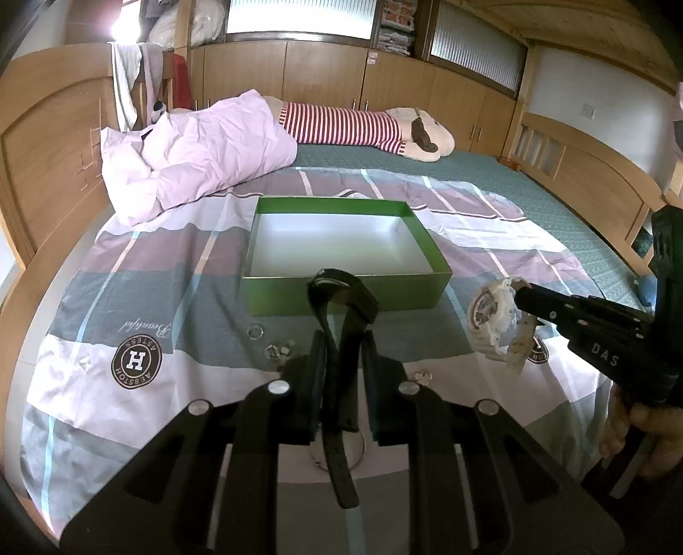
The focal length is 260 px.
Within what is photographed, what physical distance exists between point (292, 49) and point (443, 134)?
0.797 m

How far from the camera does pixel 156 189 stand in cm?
42.8

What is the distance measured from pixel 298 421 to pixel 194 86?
1.353 metres

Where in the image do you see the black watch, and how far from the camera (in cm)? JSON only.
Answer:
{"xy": [341, 294], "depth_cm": 12.0}

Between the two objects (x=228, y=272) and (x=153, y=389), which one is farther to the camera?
(x=228, y=272)

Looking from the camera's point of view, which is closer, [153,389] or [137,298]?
[153,389]

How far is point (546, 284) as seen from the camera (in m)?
0.464

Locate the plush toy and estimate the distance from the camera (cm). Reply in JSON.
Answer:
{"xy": [350, 124], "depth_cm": 95.0}

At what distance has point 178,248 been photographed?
39.7 centimetres

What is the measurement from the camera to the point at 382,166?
2.773 feet

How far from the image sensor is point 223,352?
0.920ft

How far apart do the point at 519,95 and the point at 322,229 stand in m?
1.715

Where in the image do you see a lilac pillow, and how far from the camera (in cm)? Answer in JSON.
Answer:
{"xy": [197, 149], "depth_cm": 50.4}

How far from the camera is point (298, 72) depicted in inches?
36.81

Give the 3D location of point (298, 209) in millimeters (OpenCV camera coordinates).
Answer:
(-78, -110, 457)

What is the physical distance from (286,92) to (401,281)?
44.06 inches

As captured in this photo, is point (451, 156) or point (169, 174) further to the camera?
point (451, 156)

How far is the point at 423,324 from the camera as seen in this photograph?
1.170 ft

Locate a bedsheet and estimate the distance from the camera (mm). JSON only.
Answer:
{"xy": [141, 273], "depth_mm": 347}

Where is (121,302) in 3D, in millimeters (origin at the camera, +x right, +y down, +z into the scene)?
(-340, 49, 297)

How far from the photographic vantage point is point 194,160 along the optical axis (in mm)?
502
